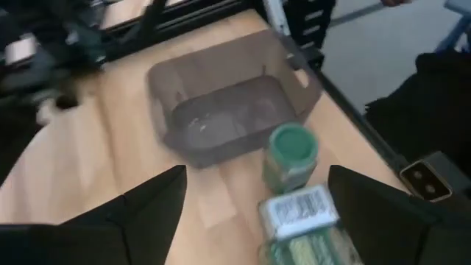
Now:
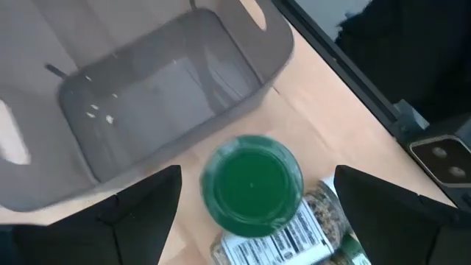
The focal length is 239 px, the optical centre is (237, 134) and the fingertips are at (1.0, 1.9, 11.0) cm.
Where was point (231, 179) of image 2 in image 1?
[282, 140]
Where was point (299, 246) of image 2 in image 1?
[314, 209]
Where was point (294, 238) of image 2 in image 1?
[312, 204]
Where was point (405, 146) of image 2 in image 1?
[398, 174]
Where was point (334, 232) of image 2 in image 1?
[334, 209]
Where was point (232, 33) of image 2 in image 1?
[285, 90]
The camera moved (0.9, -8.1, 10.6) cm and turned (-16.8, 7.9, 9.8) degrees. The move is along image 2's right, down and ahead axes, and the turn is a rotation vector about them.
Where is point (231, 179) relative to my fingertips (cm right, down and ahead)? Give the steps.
In image 1: (282, 140)
Lens distortion: small
Corrected for the turn = (282, 140) rotated by (16.8, -7.9, -9.8) degrees = (244, 64)
Parallax in y = 64 − 179 = -115 px
Pixels from centre = 64 − 134 = -70 px
Depth = (focal length × move down − pixels from centre × move ahead) ÷ parallax = (239 × (-8.1) − (-70) × 10.6) ÷ (-115) = (-1935.9 − (-742)) ÷ (-115) = -1193.9 ÷ (-115) = 10.4 cm
Right of the camera = (x − centre x) × depth ÷ focal length = (231 − 237) × 10.4 ÷ 239 = -0.3 cm
Down from the camera = (y − centre y) × depth ÷ focal length = (179 − 134) × 10.4 ÷ 239 = 2.0 cm
Offset = (right, down, depth) − fingertips = (-0.3, 2.0, 10.4) − (1.0, 1.9, 11.0) = (-1.3, 0.1, -0.6) cm
Would the fingertips close on that exact spot? yes
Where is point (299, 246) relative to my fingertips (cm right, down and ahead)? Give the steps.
In image 1: (314, 209)
Lens distortion: small
Corrected for the turn = (314, 209) rotated by (16.8, -7.9, -9.8) degrees = (282, 125)
Parallax in y = 125 − 246 = -121 px
Pixels from centre = 125 − 134 = -9 px
Depth = (focal length × move down − pixels from centre × move ahead) ÷ parallax = (239 × (-8.1) − (-9) × 10.6) ÷ (-121) = (-1935.9 − (-95.4)) ÷ (-121) = -1840.5 ÷ (-121) = 15.2 cm
Right of the camera = (x − centre x) × depth ÷ focal length = (299 − 237) × 15.2 ÷ 239 = 3.9 cm
Down from the camera = (y − centre y) × depth ÷ focal length = (246 − 134) × 15.2 ÷ 239 = 7.1 cm
Offset = (right, down, depth) − fingertips = (3.9, 7.1, 15.2) − (1.0, 1.9, 11.0) = (2.9, 5.2, 4.2) cm
Would the fingertips close on that exact spot? no
